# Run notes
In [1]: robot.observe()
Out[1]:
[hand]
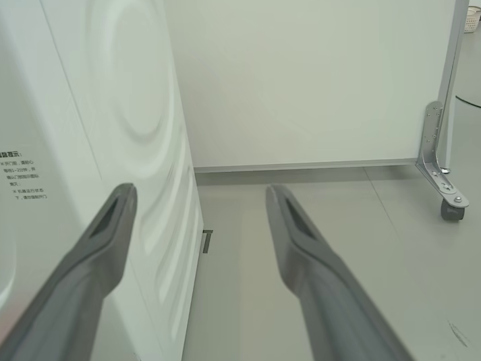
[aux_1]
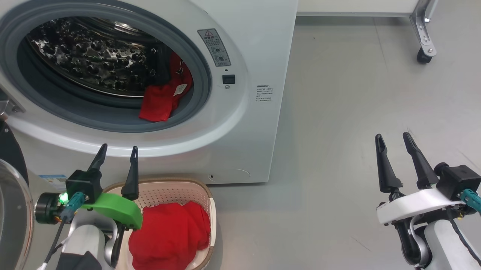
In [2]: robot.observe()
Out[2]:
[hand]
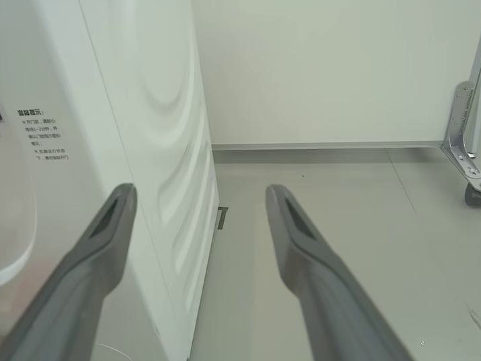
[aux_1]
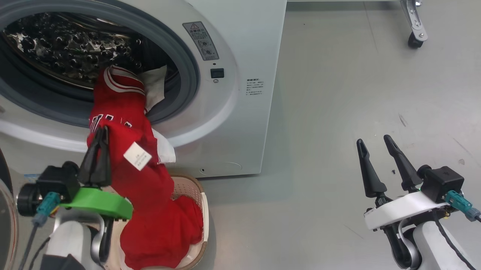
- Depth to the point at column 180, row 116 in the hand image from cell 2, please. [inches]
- The point at column 180, row 116 in the hand image from cell 2 sits about 20.7 inches away.
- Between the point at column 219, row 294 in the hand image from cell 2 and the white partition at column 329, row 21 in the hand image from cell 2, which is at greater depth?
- My answer is the white partition at column 329, row 21 in the hand image from cell 2.
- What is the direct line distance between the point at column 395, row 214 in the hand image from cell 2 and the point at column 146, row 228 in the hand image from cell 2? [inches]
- roughly 26.5 inches
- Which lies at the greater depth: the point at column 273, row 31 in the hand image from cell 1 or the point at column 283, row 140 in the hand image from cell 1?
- The point at column 283, row 140 in the hand image from cell 1, by depth.
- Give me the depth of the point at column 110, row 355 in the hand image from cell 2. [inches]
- 17.8 inches, roughly.
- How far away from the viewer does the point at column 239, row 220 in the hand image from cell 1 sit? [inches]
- The point at column 239, row 220 in the hand image from cell 1 sits about 36.3 inches away.
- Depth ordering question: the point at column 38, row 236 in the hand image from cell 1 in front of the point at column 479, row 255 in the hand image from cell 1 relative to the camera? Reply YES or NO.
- YES
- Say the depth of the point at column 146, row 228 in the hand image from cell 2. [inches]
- The camera is 14.4 inches from the point at column 146, row 228 in the hand image from cell 2.
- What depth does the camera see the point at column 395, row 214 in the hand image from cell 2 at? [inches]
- About 33.4 inches from the camera.
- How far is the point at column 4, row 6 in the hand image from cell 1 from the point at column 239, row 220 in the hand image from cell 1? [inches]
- That's roughly 30.6 inches.
